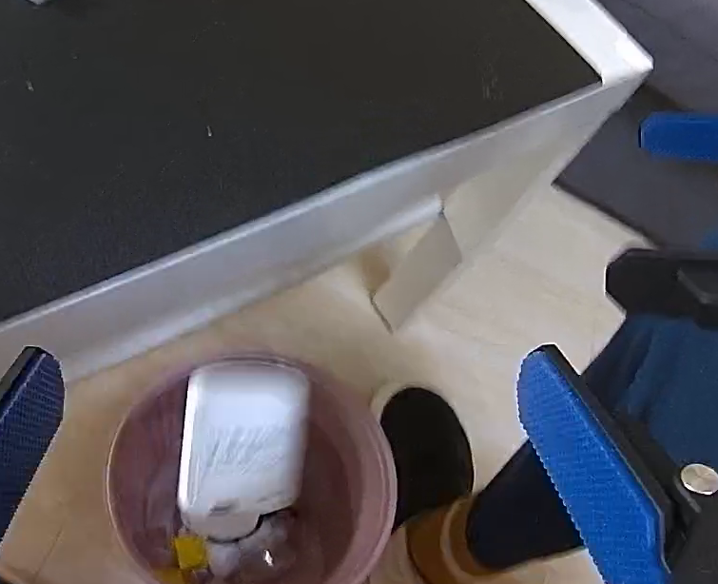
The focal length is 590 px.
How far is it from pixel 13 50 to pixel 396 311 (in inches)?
21.77

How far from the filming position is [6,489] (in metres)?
0.084

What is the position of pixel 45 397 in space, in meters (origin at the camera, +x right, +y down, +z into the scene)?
(-0.061, 0.023, 0.102)

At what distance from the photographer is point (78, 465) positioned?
1.762 ft

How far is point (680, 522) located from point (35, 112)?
23.5 cm

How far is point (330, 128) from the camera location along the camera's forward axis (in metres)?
0.238

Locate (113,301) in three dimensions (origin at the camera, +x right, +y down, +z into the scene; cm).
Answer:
(-8.3, 0.5, 18.7)

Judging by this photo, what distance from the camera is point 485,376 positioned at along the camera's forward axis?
28.97 inches

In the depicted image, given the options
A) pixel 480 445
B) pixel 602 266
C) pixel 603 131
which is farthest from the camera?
pixel 602 266

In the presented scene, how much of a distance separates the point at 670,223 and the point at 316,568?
78.5cm

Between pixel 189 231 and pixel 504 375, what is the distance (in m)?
0.617

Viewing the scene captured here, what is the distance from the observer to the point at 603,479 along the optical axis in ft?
0.283

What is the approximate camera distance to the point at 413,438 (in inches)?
24.20

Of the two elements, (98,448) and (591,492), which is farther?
(98,448)

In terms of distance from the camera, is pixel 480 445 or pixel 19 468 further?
pixel 480 445

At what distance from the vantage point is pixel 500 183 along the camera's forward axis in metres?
0.486

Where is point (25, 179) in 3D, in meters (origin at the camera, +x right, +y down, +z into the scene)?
(-0.119, -0.037, 0.182)

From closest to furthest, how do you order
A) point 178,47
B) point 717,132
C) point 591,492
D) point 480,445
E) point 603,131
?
point 591,492
point 717,132
point 178,47
point 480,445
point 603,131

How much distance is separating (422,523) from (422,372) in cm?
21.6

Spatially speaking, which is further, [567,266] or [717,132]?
[567,266]

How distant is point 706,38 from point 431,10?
522 mm

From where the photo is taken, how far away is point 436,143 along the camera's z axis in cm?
25.4

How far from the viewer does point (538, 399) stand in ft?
0.368
